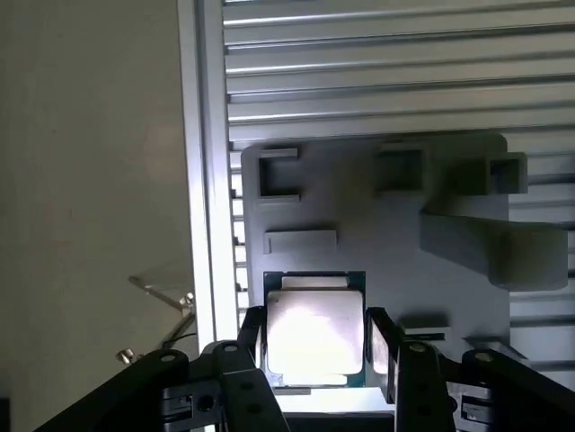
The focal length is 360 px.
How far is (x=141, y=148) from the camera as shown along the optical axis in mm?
1135

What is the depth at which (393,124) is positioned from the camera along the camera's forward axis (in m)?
0.29

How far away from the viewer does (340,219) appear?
28.9cm

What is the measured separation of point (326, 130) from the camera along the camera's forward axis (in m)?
0.29

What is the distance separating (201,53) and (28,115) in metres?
1.17

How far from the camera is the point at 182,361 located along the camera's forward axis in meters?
0.10

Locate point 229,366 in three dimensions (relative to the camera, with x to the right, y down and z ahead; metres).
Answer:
(-0.015, 0.039, 0.095)

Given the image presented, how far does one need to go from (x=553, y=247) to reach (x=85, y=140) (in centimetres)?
128.6

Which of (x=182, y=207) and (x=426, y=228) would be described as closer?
(x=426, y=228)

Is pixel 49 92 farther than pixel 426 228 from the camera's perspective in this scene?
Yes

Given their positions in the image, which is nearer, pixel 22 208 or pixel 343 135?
pixel 343 135

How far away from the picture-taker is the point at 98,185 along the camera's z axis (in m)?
1.15

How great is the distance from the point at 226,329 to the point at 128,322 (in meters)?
1.00

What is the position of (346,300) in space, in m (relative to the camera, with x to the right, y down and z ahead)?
(0.024, 0.032, 0.142)

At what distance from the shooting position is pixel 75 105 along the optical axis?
1141mm

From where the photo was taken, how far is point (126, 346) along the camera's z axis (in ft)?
3.81

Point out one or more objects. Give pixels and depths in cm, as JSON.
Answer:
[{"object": "matte grey tray", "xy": [359, 225], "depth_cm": 28.9}, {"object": "cpu", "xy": [314, 330], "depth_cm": 14.1}]

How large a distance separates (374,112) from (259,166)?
10.9cm
